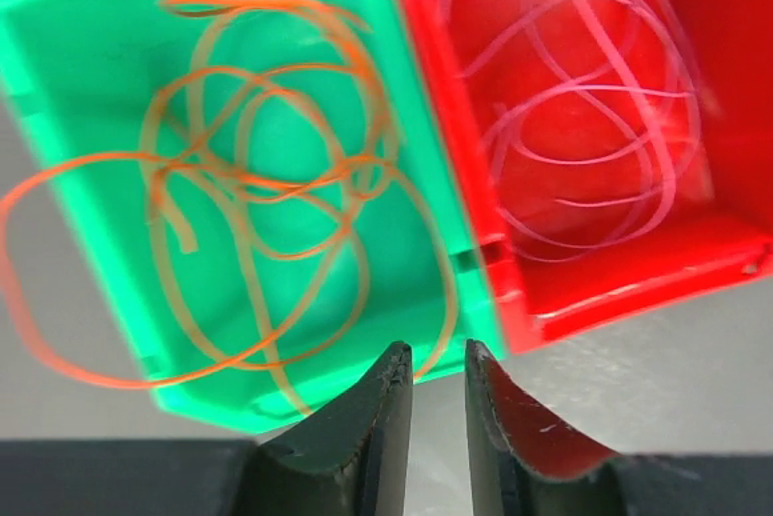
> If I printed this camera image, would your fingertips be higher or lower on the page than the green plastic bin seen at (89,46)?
Lower.
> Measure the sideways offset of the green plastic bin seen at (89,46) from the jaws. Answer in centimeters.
12.3 centimeters to the left.
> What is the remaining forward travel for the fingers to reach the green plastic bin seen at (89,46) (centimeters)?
About 9.9 centimeters.
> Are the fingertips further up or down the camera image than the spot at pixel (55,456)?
Up.
